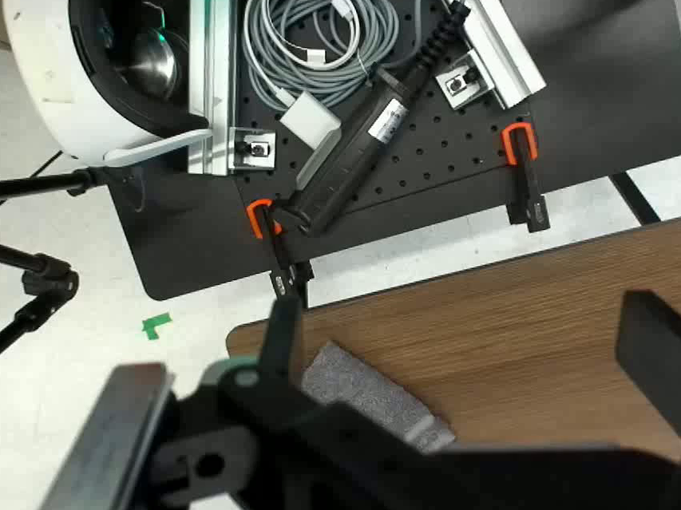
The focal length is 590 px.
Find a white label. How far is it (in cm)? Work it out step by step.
Pixel: (391, 117)
Endpoints: (377, 138), (402, 105)
Apparent size = √((402 - 377)² + (138 - 105)²) = 41 px
Physical size ≈ 3.9 cm
Depth = focal length · physical size / apparent size = 590 · 3.9 / 41 = 56.1 cm
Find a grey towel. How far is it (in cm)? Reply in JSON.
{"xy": [342, 379], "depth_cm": 62.6}
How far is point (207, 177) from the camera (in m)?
0.619
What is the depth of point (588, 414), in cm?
62.8
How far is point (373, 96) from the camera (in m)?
0.562
